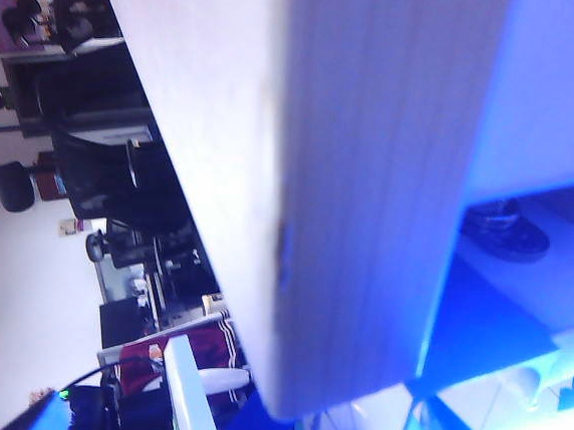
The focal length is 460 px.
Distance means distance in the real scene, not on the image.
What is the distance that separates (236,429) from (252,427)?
0.063 feet

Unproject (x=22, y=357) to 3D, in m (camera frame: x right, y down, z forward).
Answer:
(-1.966, 1.060, 3.384)

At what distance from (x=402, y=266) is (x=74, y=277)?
4181mm

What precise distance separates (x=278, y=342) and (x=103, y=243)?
135.89 inches

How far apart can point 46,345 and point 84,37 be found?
244.8cm

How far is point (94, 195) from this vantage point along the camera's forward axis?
70.64 inches

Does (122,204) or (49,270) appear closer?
(122,204)

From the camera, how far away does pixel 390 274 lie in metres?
0.07

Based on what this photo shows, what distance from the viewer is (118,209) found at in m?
1.81

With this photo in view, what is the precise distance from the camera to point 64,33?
6.689ft

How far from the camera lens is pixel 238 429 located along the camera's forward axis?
21.29 inches

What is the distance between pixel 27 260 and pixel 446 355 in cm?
438.4

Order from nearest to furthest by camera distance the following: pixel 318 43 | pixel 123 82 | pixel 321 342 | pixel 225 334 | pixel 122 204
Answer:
pixel 318 43, pixel 321 342, pixel 123 82, pixel 122 204, pixel 225 334

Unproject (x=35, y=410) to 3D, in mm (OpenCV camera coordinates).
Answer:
(-47, 36, 84)

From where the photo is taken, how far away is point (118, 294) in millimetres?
3726

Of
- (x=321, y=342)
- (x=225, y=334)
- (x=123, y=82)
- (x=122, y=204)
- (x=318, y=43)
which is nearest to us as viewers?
(x=318, y=43)

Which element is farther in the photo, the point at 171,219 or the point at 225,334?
the point at 225,334

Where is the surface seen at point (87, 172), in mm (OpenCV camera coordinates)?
(-765, -162, 1751)

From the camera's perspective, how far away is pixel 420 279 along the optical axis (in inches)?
2.65

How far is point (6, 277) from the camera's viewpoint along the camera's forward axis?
3.74 metres

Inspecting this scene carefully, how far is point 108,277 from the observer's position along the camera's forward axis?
365.4 centimetres

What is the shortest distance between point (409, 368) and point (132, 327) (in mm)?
3815
